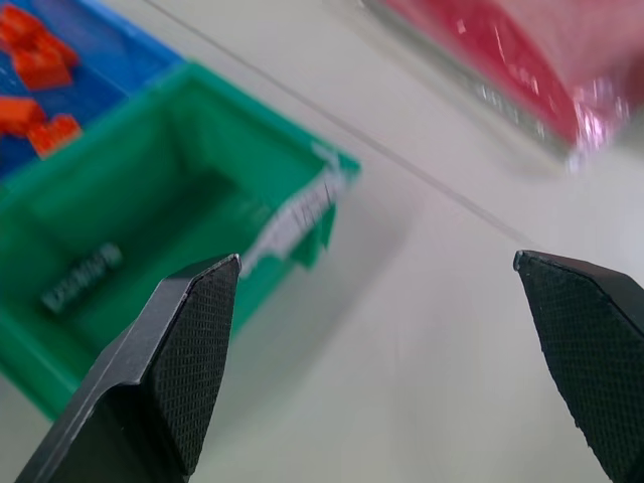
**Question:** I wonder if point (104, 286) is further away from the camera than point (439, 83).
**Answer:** No

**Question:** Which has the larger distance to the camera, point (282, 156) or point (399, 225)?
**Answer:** Point (399, 225)

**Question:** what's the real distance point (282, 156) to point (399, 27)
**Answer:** About 24.2 centimeters

